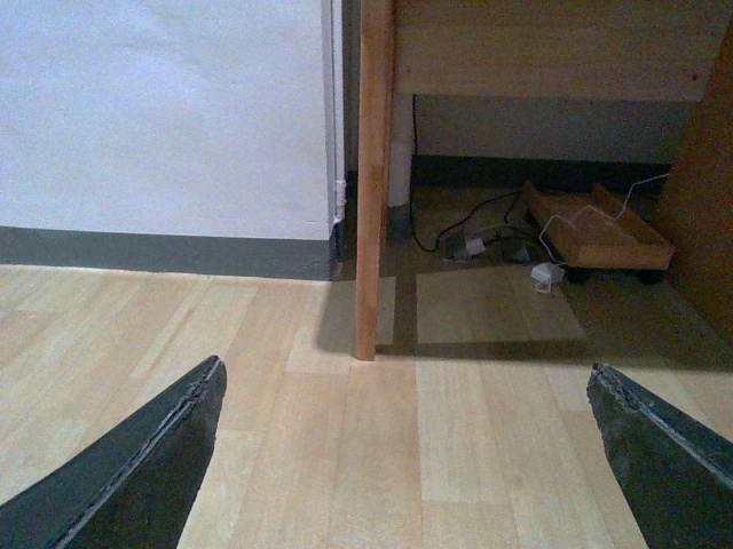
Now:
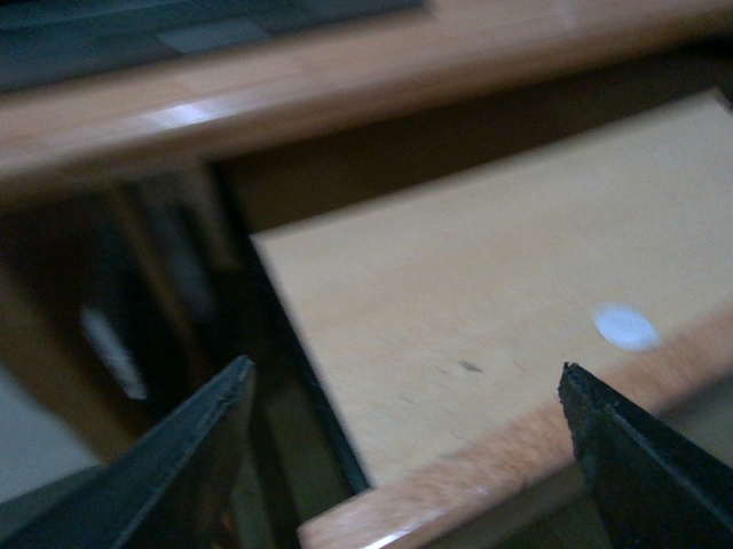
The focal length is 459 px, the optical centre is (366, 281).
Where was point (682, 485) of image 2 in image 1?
on the gripper
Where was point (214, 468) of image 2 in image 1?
on the gripper
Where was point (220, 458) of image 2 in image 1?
on the gripper
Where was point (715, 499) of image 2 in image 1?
on the gripper
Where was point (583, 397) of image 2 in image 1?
on the gripper
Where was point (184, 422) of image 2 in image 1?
on the gripper
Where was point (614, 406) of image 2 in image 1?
on the gripper
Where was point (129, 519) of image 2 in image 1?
on the gripper
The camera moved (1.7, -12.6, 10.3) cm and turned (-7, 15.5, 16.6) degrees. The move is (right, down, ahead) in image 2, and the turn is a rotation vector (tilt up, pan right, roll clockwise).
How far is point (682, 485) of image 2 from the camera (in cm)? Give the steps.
Match in image 1: it moves with the camera, so can't triangulate
Depth by eye ≈ 6.8 cm
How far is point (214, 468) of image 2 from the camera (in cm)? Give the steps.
Match in image 1: it moves with the camera, so can't triangulate
Depth by eye ≈ 8.1 cm
